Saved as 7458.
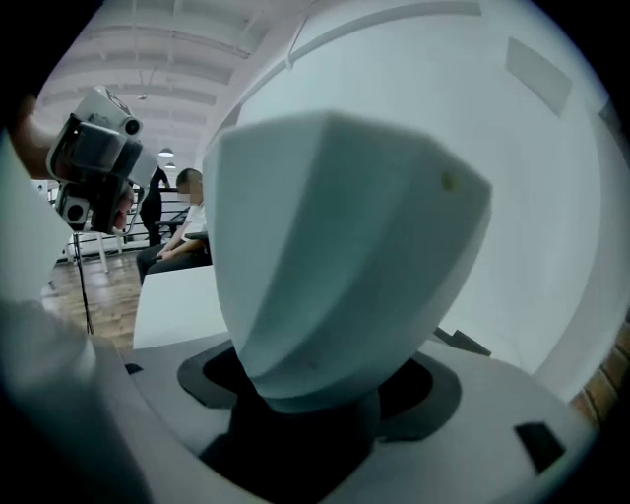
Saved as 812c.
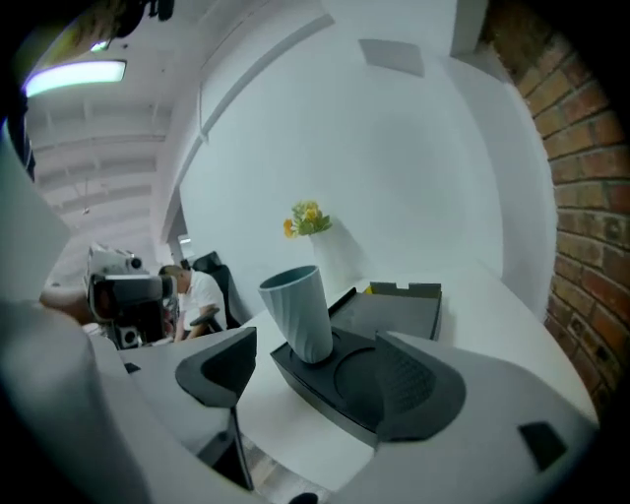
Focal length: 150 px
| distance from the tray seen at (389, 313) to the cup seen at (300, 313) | 18.2 cm. |
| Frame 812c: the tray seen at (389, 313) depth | 24.5 cm. |
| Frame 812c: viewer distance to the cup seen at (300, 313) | 15.5 cm. |
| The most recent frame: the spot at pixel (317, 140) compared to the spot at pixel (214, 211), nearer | The spot at pixel (317, 140). |
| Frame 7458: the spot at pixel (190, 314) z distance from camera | 22.1 cm. |
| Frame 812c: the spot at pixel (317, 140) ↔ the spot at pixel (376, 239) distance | 47.5 cm. |
